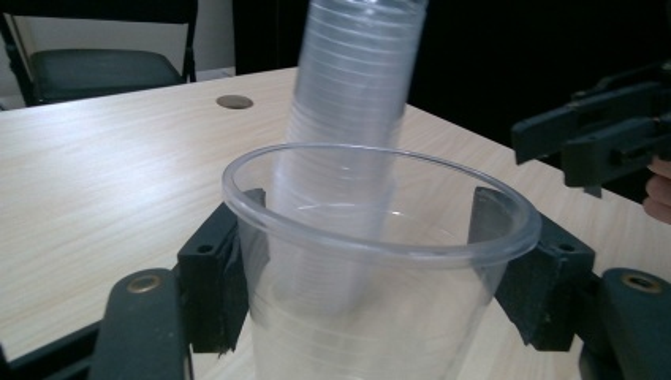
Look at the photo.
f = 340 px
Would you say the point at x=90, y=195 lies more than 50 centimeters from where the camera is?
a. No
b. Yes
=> a.
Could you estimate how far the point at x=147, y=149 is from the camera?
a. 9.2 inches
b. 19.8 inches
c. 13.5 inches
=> c.
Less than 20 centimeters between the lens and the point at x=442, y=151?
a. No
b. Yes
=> a.
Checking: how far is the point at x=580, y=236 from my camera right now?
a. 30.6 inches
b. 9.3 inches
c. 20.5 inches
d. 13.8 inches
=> d.
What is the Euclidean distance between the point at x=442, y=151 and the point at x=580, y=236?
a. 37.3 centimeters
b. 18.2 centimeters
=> b.
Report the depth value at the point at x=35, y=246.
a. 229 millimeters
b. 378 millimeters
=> a.
